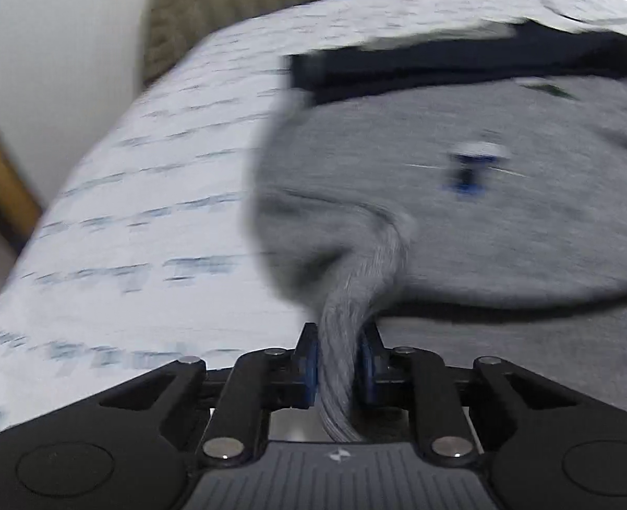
Is pixel (73, 320) farther from the camera than pixel (109, 375), or is it the other way around?

Pixel (73, 320) is deeper.

What's the camera depth reading for pixel (289, 145)? Roughly is fine.

I'd estimate 29 cm.

Estimate how far pixel (316, 66) lies from pixel (241, 40) in the physical scene. Roughly is fine.

Just about 33 cm.

How far does pixel (73, 320) sit from pixel (289, 145)? Roughly is fine.

approx 20 cm

distance from camera to pixel (316, 66)? Roughly is fine.

It's about 35 cm away.

Depth to pixel (241, 40), please. Roughly is fine.

59 cm from the camera.

